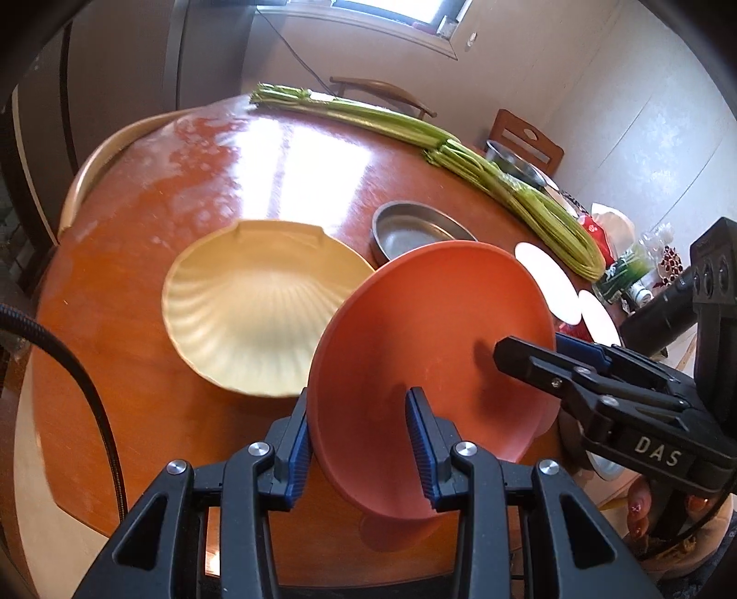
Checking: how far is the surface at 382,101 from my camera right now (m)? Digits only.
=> 1.009
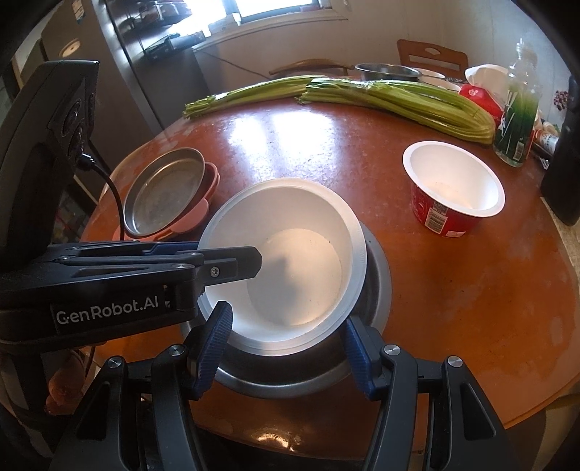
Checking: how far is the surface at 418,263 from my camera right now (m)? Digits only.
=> 0.170
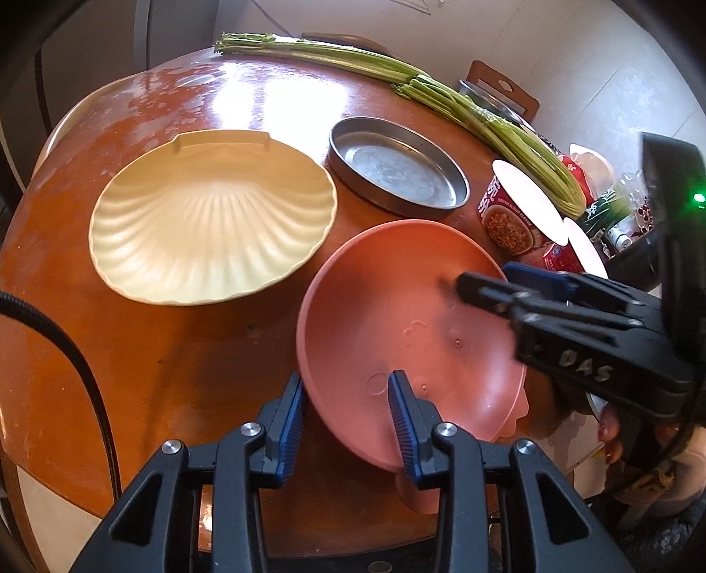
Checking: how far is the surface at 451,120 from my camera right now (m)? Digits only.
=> 0.367
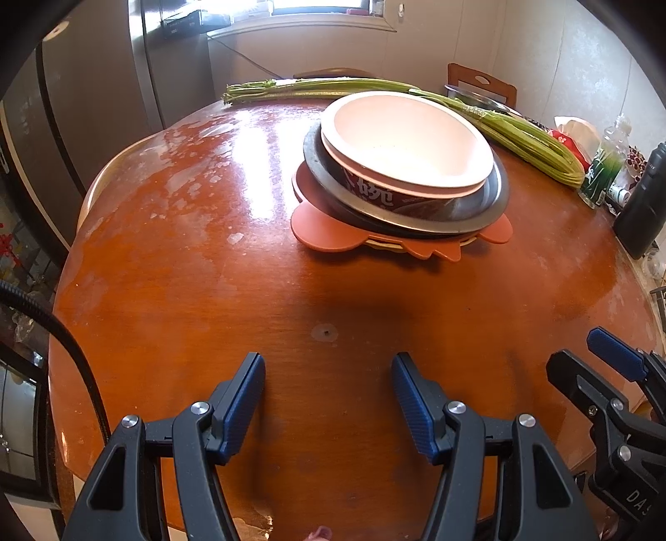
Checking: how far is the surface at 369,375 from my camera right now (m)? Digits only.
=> 0.128
